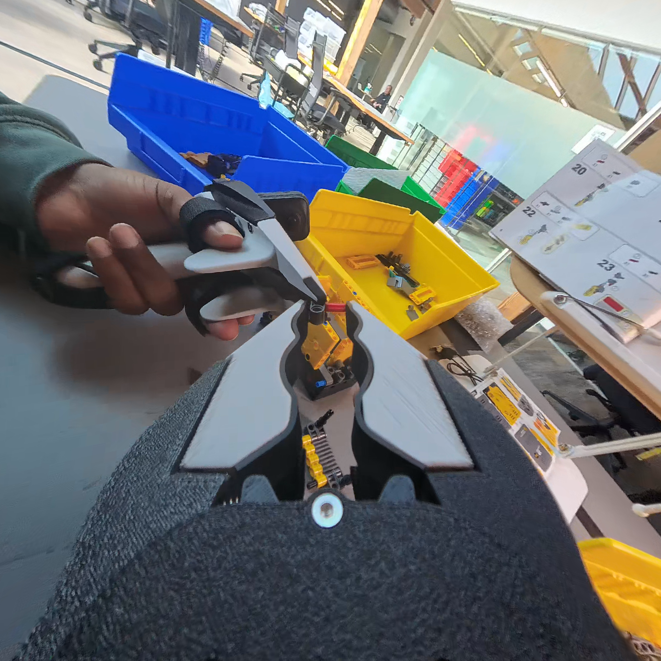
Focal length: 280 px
Tell me the distance from the viewpoint to the spot at pixel x=500, y=41.
Options: 97.7 inches | 61.0 inches | 156.6 inches
Answer: 156.6 inches
Which one is more distant from the lens: the spot at pixel x=264, y=26 or the spot at pixel x=61, y=399?
Options: the spot at pixel x=61, y=399 | the spot at pixel x=264, y=26
Answer: the spot at pixel x=264, y=26
does the spot at pixel x=90, y=373 exceed 16 inches in distance from the camera
Options: No | Yes
Answer: No
